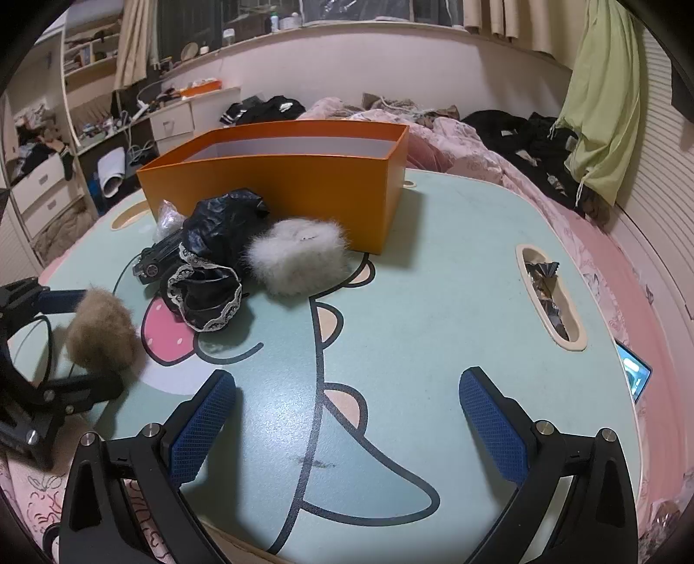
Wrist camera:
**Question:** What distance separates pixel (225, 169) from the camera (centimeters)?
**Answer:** Around 14.7 centimeters.

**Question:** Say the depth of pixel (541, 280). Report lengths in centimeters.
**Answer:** Estimated at 15.6 centimeters.

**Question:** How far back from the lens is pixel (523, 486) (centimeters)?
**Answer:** Close to 4.2 centimeters.

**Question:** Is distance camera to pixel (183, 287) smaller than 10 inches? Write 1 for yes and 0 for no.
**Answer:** 1

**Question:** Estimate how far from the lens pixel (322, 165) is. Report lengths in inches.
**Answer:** Close to 5.3 inches.

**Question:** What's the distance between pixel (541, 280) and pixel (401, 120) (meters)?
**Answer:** About 0.556 meters, straight-line.

